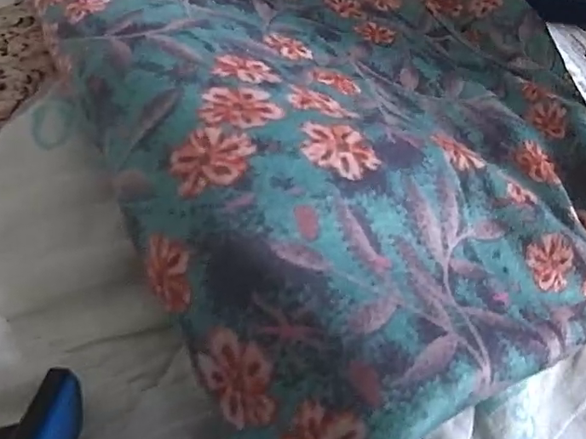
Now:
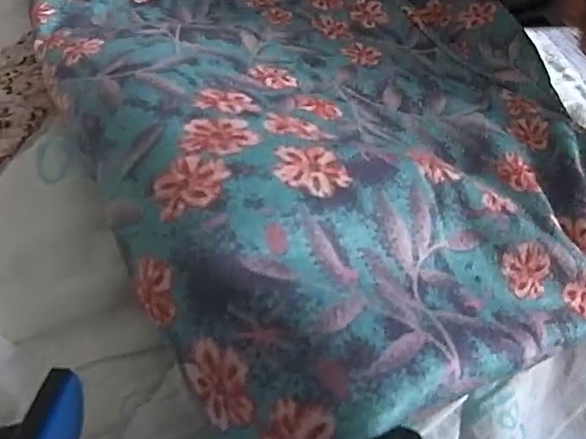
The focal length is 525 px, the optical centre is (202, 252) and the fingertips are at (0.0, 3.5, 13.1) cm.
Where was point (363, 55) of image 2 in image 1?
[376, 34]
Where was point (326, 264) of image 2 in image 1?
[359, 250]
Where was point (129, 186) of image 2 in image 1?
[141, 157]
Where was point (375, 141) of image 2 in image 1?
[397, 122]
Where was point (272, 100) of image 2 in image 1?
[291, 71]
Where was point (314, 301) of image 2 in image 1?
[347, 298]
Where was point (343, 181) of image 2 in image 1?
[372, 163]
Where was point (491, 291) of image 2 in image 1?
[517, 284]
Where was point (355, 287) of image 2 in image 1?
[388, 277]
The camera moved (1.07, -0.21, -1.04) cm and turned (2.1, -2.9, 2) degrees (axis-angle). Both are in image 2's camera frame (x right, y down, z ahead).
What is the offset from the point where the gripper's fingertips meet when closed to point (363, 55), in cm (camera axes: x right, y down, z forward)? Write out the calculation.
In image 1: (376, 34)
Lens distortion: too large to triangulate
Estimated depth: about 20.4 cm
Right of the camera: about 6.8 cm
Down from the camera: about -8.4 cm
From the fingertips = (right, down, depth) - fingertips = (6.8, -8.4, 20.4) - (0.0, 3.5, 13.1) = (6.8, -11.9, 7.3) cm
Is that point where the fingertips would close? no
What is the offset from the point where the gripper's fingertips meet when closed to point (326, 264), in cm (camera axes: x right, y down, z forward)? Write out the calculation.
In image 1: (359, 250)
Lens distortion: small
Corrected for the turn = (359, 250) rotated by (-2.1, 2.9, -2) degrees = (389, 263)
Disparity in x = 389 - 326 = 63 px
Pixels from centre = 389 - 202 = 187 px
Depth = (focal length * move right - pixels from centre * move ahead) / disparity = (525 * 1.07 - 187 * (-1.04)) / 63 = (561.75 - (-194.48)) / 63 = 756.23 / 63 = 12.0 cm
Right of the camera = (x - centre x) * depth / focal length = (326 - 202) * 12.0 / 525 = 2.8 cm
Down from the camera = (y - centre y) * depth / focal length = (264 - 252) * 12.0 / 525 = 0.3 cm
From the fingertips = (right, down, depth) - fingertips = (2.8, 0.3, 12.0) - (0.0, 3.5, 13.1) = (2.8, -3.2, -1.1) cm
Is that point where the fingertips would close? no
